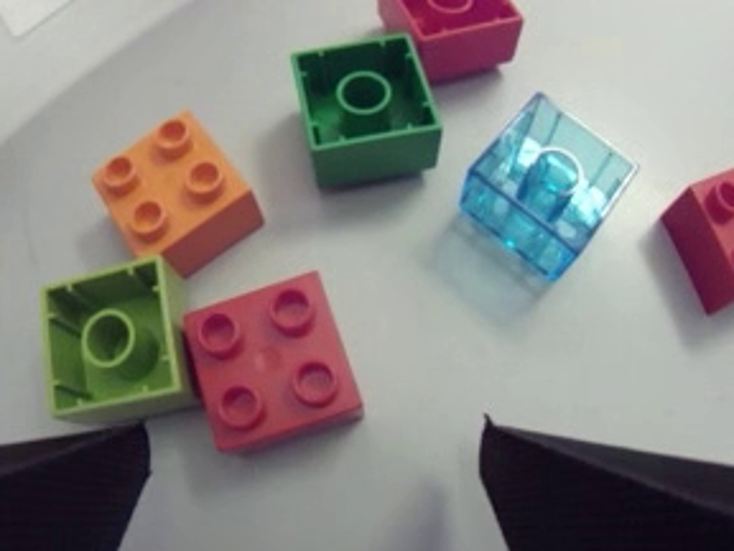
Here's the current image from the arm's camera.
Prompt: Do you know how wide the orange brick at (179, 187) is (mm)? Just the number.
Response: 31

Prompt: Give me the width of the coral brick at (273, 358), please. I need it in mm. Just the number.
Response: 31

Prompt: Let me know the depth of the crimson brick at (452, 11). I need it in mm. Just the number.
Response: 142

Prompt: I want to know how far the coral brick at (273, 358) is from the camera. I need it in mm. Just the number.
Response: 120

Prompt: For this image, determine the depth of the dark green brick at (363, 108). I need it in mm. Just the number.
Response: 145

